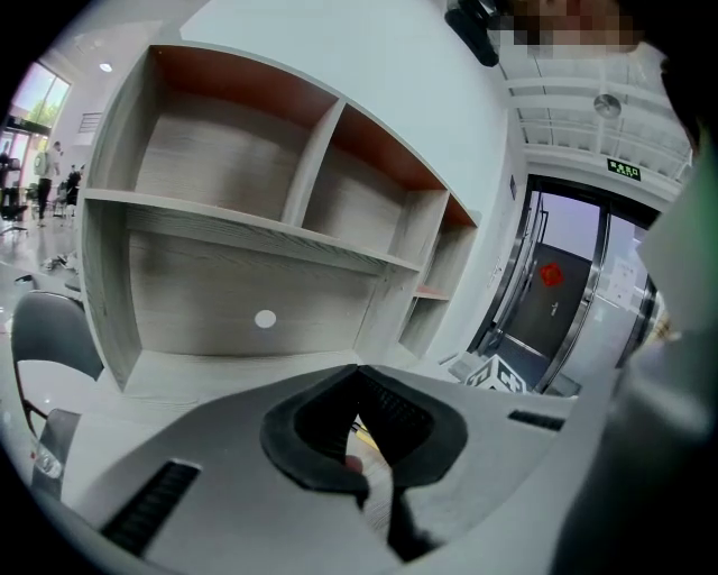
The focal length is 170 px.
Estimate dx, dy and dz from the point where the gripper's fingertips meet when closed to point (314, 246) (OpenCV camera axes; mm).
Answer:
(-102, -139, 247)

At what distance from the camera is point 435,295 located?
498 mm

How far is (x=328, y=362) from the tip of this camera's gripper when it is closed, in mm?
413

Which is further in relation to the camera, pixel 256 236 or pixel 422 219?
pixel 422 219

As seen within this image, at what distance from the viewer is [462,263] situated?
54.9 cm

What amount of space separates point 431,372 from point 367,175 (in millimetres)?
691

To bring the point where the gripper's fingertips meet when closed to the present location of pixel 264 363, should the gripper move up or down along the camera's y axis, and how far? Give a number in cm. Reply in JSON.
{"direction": "down", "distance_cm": 14.6}

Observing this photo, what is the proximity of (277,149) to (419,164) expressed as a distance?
0.931 feet

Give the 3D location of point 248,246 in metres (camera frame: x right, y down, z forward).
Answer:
(-0.211, -0.076, 0.289)

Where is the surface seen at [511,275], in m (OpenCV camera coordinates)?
(1.875, -0.121, 1.647)

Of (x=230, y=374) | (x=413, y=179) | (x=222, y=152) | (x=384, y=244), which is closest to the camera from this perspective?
(x=222, y=152)

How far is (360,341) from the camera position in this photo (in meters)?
0.549

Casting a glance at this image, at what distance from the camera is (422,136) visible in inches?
15.75

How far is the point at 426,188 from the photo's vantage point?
38.5cm

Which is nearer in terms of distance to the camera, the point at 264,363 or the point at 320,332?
the point at 264,363

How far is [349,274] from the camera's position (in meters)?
0.456

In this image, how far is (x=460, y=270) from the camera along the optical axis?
1.816 feet

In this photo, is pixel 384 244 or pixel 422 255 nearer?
pixel 422 255

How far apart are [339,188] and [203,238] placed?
0.972ft

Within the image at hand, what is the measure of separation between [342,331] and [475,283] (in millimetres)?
1061

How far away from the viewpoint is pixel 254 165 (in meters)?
0.247

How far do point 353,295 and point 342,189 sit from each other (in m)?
0.288

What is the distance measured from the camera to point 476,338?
1.825m

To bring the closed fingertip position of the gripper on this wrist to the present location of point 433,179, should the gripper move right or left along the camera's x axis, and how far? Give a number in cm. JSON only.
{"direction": "right", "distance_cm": 16.6}

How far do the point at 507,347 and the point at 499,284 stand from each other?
0.915m

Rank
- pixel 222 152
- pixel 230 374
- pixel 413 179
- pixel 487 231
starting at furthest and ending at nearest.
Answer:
pixel 487 231 → pixel 413 179 → pixel 230 374 → pixel 222 152

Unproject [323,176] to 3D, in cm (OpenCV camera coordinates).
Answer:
(-7.3, -23.4, 32.3)
